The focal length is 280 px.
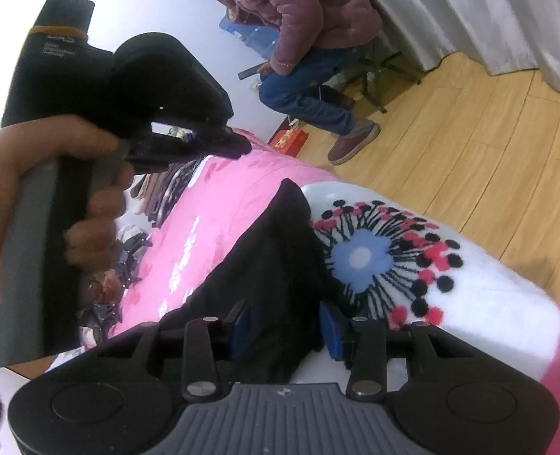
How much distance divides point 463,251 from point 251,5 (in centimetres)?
95.9

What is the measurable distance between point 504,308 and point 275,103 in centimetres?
96.9

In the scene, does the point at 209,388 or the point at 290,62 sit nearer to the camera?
the point at 209,388

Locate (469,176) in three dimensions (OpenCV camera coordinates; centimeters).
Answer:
(49.7, -14.0, 61.7)

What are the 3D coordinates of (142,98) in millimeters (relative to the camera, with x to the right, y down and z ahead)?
(-65, -62, 113)

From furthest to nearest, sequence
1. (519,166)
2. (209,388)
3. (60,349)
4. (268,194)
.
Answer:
(519,166) > (268,194) > (60,349) > (209,388)

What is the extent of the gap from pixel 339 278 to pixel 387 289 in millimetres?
34

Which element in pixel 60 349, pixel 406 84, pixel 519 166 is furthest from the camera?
pixel 406 84

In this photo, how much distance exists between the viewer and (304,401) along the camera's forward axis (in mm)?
52

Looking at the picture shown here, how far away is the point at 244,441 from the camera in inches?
1.57

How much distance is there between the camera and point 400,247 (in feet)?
0.508

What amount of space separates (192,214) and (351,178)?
0.670m

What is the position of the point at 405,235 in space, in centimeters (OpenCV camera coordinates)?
(7.6, 0.4, 16.0)

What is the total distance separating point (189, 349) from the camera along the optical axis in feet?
0.238

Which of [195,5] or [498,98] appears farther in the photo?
[195,5]

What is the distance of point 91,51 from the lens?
9.0 centimetres

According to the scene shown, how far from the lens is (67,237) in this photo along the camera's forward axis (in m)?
0.102

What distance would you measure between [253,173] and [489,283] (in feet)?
0.988

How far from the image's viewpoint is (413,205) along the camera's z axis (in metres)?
0.735

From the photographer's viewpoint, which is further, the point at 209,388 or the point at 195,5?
the point at 195,5

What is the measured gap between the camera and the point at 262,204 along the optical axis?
0.295 metres

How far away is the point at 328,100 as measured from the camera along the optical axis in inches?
43.63

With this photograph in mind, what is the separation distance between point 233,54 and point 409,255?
1.538 meters
